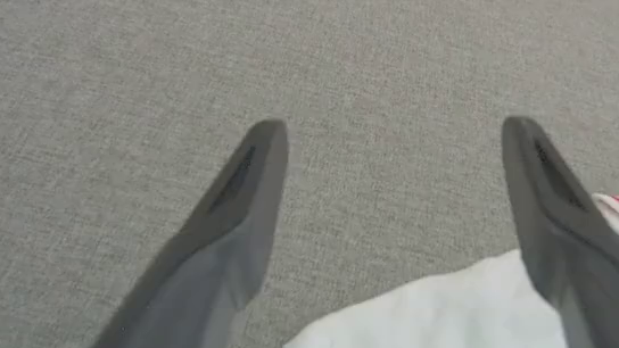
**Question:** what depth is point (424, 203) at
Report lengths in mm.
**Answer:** about 199mm

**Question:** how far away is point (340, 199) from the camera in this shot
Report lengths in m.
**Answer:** about 0.195m

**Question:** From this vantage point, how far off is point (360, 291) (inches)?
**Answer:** about 7.0in

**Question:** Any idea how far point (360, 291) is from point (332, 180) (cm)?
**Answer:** about 4.1cm

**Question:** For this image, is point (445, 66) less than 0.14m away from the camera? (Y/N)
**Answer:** N

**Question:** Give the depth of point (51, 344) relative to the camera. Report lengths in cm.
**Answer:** about 16.0cm

